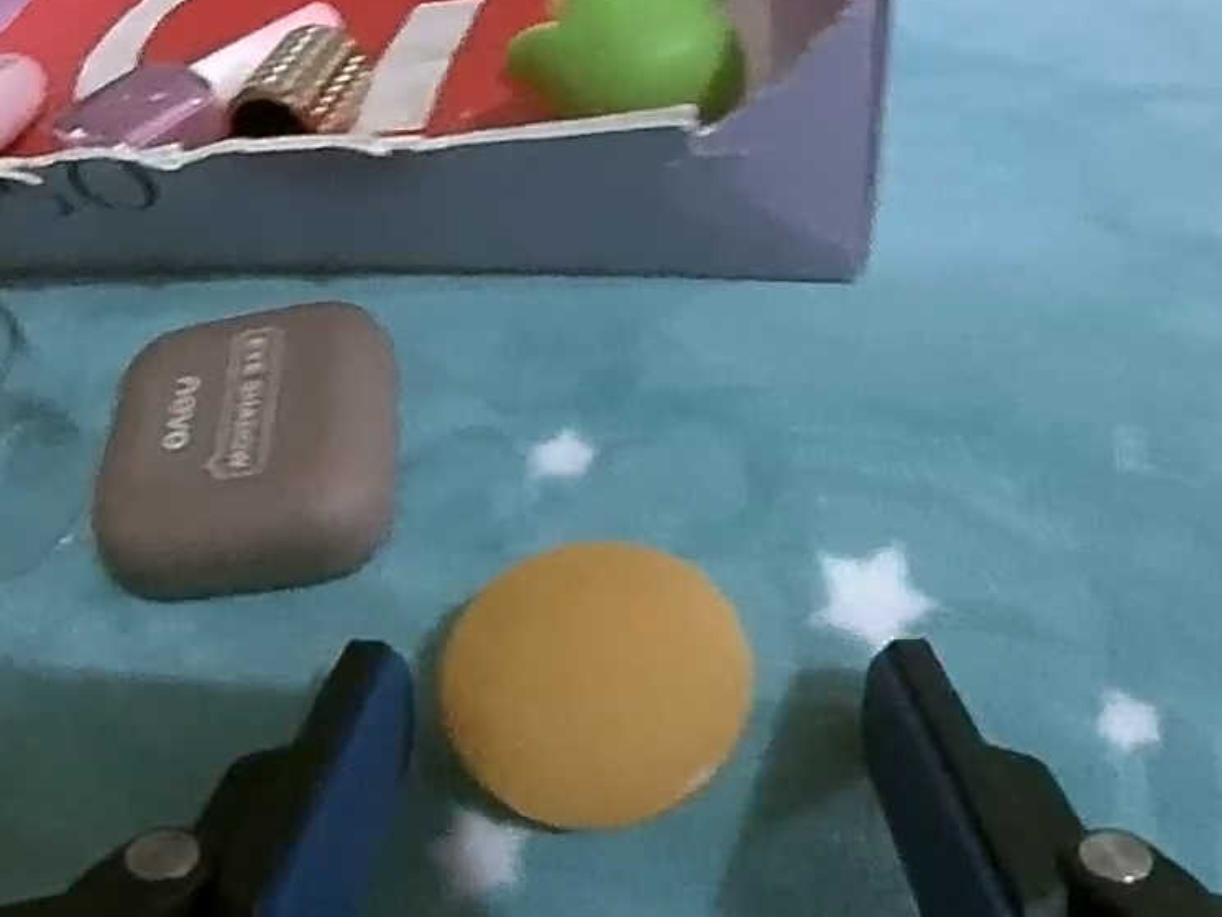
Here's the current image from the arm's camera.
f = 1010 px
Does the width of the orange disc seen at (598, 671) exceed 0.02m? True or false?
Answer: true
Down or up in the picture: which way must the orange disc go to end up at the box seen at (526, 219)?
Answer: up
